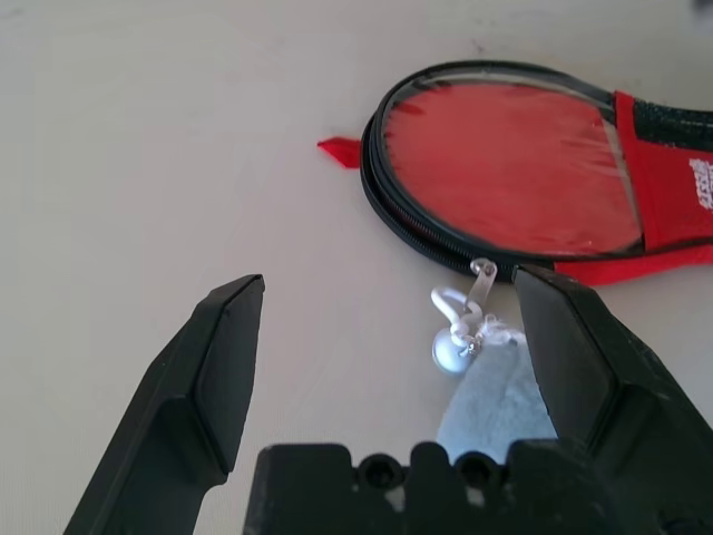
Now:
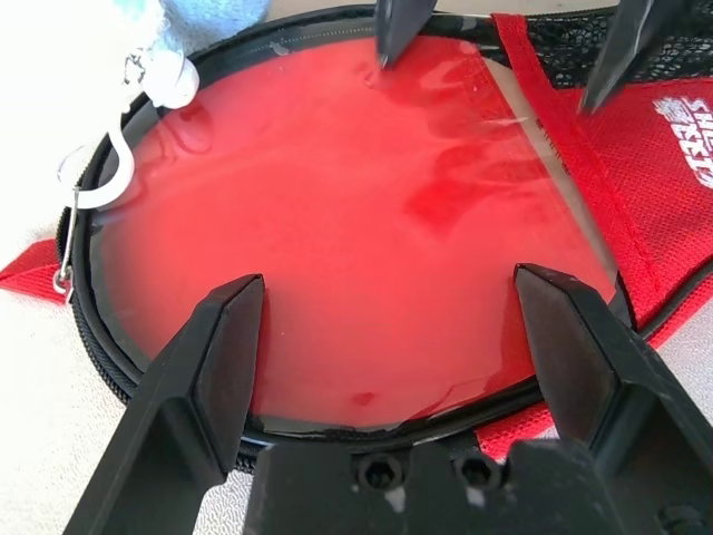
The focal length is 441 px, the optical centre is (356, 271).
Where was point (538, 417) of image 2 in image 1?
hidden
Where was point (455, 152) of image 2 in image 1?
[564, 173]
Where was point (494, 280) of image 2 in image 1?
[564, 230]
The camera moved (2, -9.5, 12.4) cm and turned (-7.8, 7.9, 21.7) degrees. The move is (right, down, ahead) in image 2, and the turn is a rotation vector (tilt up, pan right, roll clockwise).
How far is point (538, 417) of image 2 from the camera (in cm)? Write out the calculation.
In image 1: hidden, so can't triangulate
Depth: about 10.8 cm
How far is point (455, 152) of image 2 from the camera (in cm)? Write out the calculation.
In image 1: (564, 173)
Lens distortion: small
Without the rotation = (564, 173) rotated by (7.8, -7.9, -21.7) degrees = (442, 55)
Parallax in y = 55 - 152 = -97 px
Pixels from centre = 55 - 271 = -216 px
Depth = (focal length * move down - pixels from centre * move ahead) / parallax = (441 * (-9.5) - (-216) * 12.4) / (-97) = (-4189.5 - (-2678.4)) / (-97) = -1511.1 / (-97) = 15.6 cm
